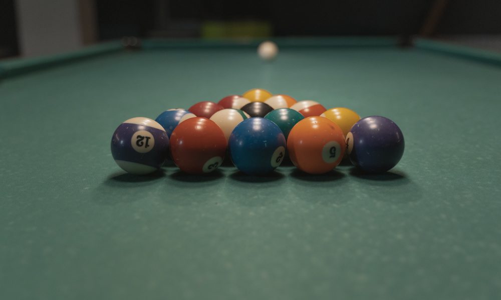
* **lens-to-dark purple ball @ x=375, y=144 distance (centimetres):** 70.9
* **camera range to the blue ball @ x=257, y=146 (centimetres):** 69.9
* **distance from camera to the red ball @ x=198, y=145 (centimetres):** 70.4
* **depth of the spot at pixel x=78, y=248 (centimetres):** 55.6
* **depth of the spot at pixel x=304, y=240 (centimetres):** 56.5
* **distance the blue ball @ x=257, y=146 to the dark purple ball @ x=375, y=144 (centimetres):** 11.8
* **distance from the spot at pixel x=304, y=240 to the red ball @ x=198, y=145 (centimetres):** 18.4
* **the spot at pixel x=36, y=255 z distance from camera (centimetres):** 54.6
